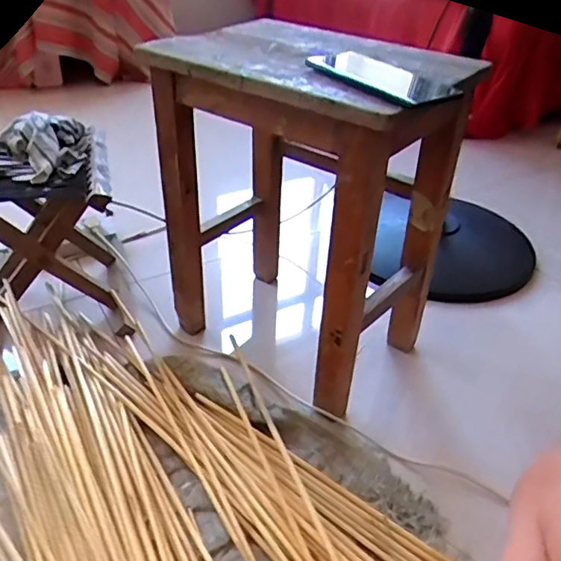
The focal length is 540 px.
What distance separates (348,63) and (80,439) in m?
0.543

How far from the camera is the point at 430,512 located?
63.1 centimetres

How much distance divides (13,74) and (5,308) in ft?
4.357

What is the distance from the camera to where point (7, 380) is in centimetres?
69.5

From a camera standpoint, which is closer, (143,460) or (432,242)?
(143,460)

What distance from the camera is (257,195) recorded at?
91.1cm

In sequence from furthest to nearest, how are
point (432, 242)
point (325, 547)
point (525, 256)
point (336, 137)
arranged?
point (525, 256) → point (432, 242) → point (325, 547) → point (336, 137)

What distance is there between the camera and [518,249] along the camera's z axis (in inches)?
46.02

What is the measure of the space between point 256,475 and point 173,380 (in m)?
0.187

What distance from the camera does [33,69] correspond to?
71.66 inches

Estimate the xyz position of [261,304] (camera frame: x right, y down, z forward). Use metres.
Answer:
(-0.038, 0.048, 1.072)

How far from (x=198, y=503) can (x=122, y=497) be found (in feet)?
0.284

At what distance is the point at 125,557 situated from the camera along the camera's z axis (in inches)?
21.45

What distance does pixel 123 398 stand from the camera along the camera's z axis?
73.4cm

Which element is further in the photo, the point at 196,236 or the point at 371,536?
the point at 196,236

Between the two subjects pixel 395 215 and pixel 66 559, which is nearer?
pixel 66 559

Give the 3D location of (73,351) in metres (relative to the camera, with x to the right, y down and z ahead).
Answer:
(-0.303, 0.104, 0.787)

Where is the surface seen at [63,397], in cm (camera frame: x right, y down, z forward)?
(-28.5, 15.3, 70.3)

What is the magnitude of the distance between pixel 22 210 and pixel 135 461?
492 mm

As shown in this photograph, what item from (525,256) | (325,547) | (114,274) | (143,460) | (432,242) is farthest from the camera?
(525,256)

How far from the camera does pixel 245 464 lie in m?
0.661

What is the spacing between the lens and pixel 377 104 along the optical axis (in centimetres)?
48.3

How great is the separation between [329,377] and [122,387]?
291 millimetres
